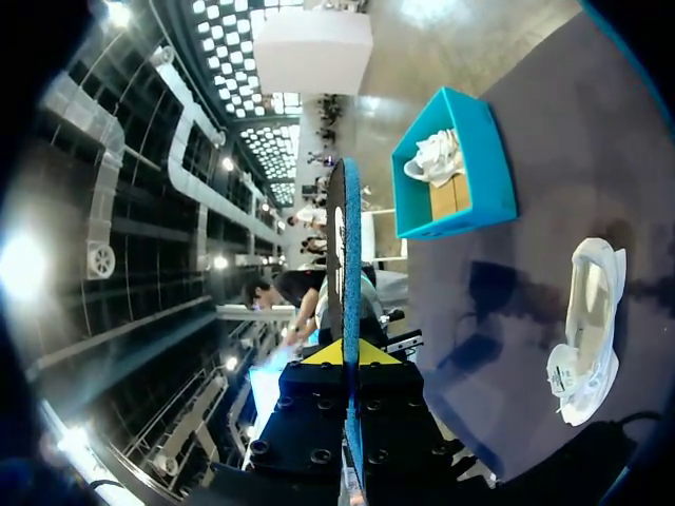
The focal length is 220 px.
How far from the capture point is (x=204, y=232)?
5.554 m

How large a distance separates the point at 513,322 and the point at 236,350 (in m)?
8.176

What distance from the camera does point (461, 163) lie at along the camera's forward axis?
0.472m

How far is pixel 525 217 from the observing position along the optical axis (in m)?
0.339

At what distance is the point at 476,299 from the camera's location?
506 millimetres

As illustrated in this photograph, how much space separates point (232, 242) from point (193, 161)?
319.8cm

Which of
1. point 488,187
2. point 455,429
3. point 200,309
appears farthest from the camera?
point 200,309

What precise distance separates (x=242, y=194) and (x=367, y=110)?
5416 mm

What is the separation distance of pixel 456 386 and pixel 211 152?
7684 mm

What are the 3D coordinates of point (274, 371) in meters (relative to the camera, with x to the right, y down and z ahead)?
(-0.719, 1.043, 1.783)

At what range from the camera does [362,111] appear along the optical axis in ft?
15.395

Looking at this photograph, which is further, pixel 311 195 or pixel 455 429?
pixel 311 195

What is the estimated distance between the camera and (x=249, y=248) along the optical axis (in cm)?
751.8

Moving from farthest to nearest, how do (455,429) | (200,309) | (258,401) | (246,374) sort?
1. (246,374)
2. (200,309)
3. (258,401)
4. (455,429)

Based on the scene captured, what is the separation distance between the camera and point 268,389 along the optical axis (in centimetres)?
174.6

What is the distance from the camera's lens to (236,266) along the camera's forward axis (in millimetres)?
7160

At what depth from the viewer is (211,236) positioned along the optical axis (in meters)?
5.949

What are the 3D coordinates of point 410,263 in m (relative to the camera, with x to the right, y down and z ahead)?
(0.245, 0.016, 0.911)

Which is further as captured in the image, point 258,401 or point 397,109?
point 397,109

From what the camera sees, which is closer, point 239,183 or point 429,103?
point 429,103

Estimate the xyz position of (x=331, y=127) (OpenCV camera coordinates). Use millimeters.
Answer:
(-699, -4480, 6565)

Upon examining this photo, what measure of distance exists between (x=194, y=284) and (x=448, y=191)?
6.713m

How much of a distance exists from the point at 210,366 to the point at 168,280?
2.960 meters
